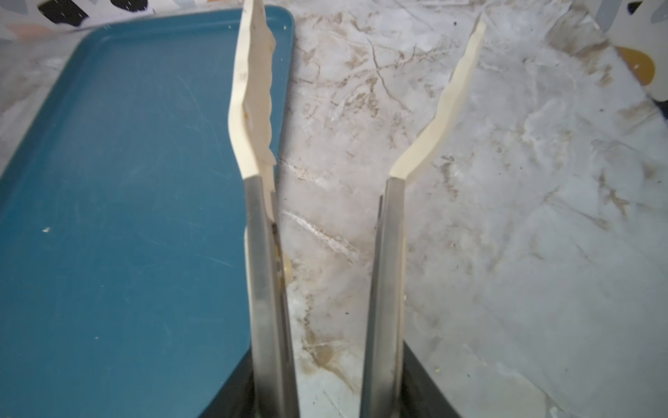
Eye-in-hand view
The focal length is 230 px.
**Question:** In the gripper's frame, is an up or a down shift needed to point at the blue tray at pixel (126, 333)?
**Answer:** Down.

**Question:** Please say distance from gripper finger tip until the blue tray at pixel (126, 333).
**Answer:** 16.0 cm.

